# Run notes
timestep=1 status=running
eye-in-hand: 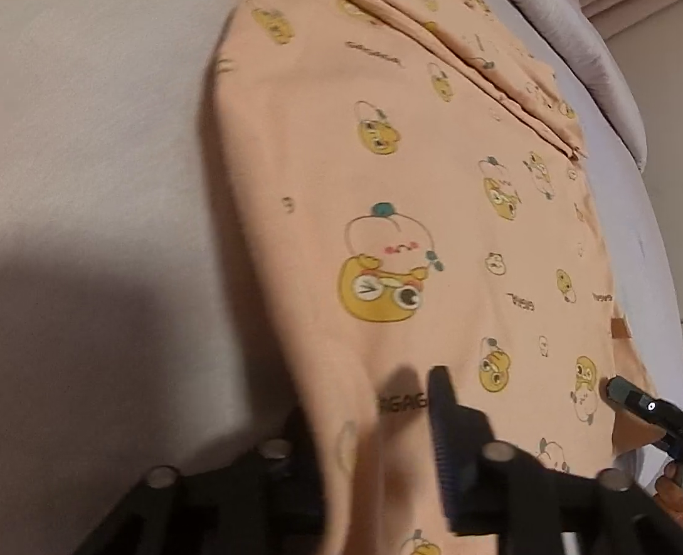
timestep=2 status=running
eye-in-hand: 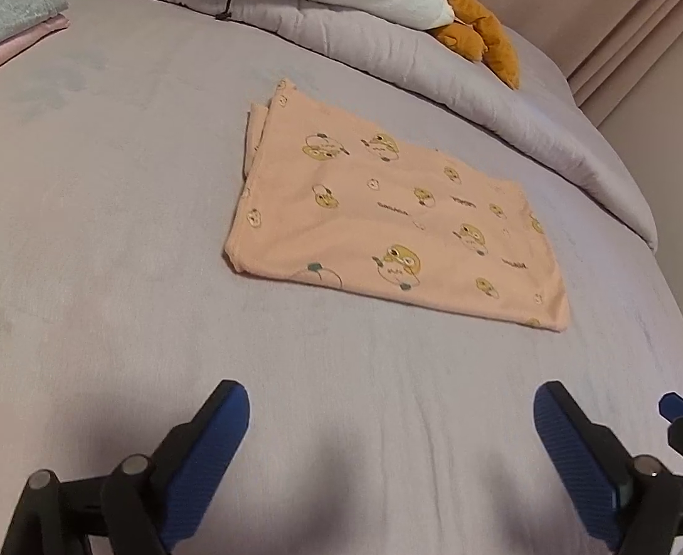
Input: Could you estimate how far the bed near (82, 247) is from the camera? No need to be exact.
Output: Approx. 21 centimeters
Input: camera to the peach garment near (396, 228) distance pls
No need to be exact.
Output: Approx. 33 centimeters
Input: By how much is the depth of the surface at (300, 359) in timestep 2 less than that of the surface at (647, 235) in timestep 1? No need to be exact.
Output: 29 centimeters
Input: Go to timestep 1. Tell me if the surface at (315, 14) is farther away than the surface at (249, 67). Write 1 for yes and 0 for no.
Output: 1
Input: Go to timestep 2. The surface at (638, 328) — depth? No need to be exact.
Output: Approx. 46 centimeters
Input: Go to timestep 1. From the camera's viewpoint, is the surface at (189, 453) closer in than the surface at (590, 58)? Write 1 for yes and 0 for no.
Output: 1
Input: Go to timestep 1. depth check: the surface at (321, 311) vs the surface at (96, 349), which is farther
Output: The surface at (321, 311)
